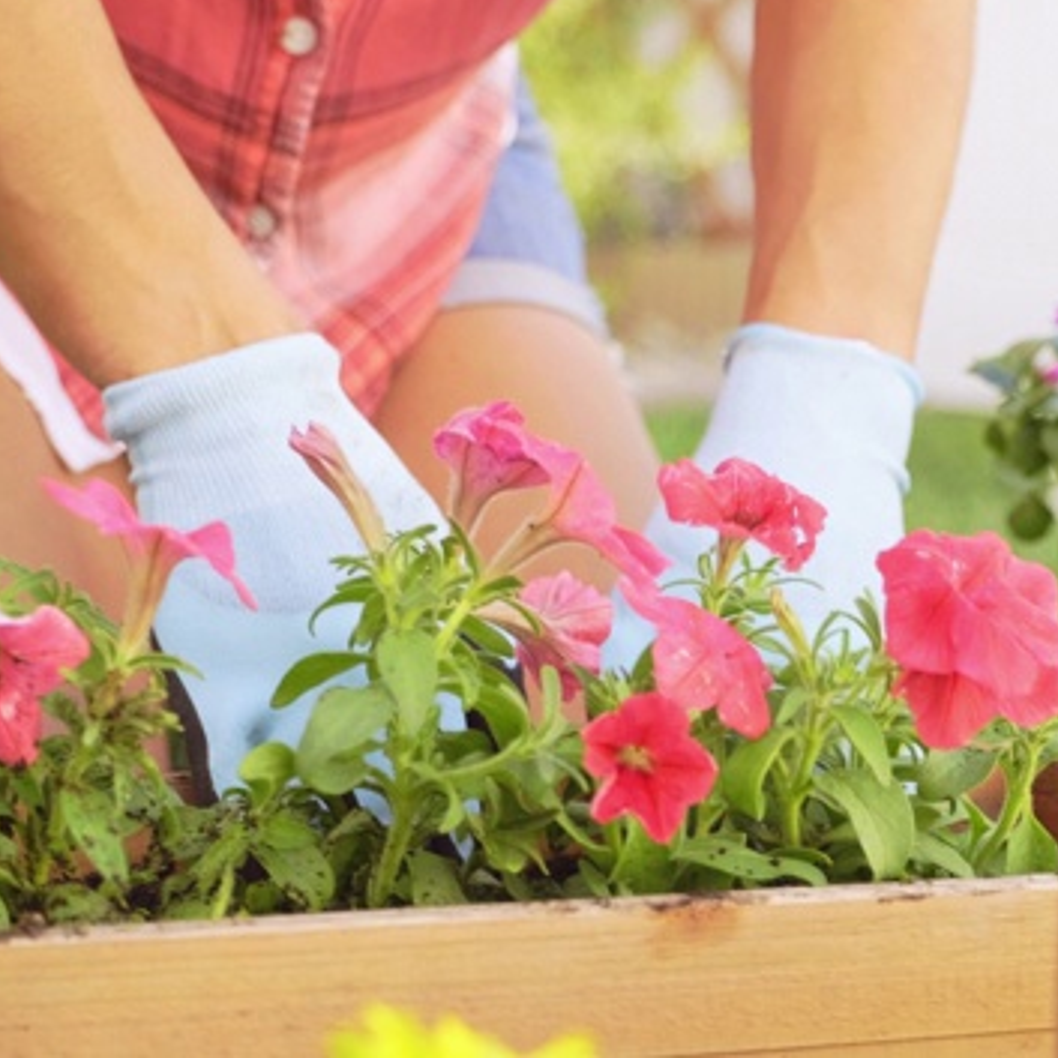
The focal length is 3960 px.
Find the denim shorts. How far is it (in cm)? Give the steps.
Location: (529, 235)
Opposite edges: (520, 79), (531, 304)
Span in pixels = √((531 - 520)² + (304 - 79)²) = 225 px
Physical span ≈ 11.2 cm
Depth = focal length × physical span / span in pixels = 3960 × 11.2 / 225 = 197.1 cm
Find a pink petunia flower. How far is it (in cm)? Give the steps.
Location: (972, 633)
Opposite edges: (912, 534), (1029, 723)
Span in pixels = √((1029 - 912)² + (723 - 534)²) = 222 px
Physical span ≈ 7.2 cm
Depth = focal length × physical span / span in pixels = 3960 × 7.2 / 222 = 128.4 cm
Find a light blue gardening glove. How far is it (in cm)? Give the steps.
Location: (265, 514)
Opposite edges: (235, 777), (253, 346)
Span in pixels = √((253 - 235)² + (777 - 346)²) = 431 px
Physical span ≈ 16.2 cm
Depth = focal length × physical span / span in pixels = 3960 × 16.2 / 431 = 148.8 cm
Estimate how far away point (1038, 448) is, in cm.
211.6
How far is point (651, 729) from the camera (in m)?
1.246
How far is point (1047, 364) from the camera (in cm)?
214.6
